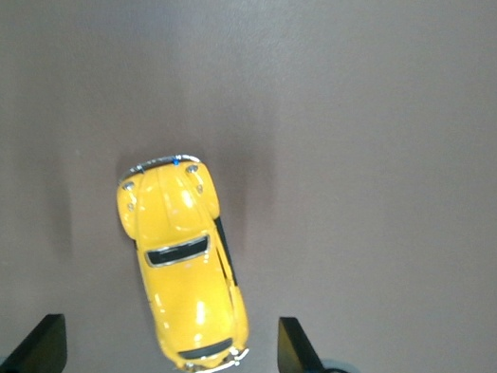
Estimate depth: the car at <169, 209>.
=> 6.1 inches.
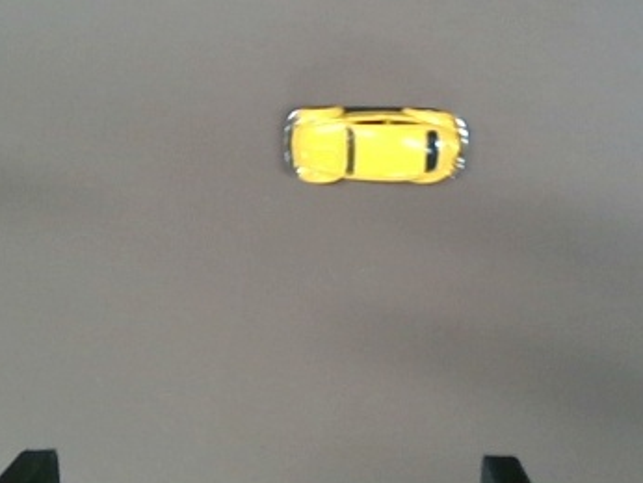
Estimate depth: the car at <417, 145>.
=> 17.1 inches.
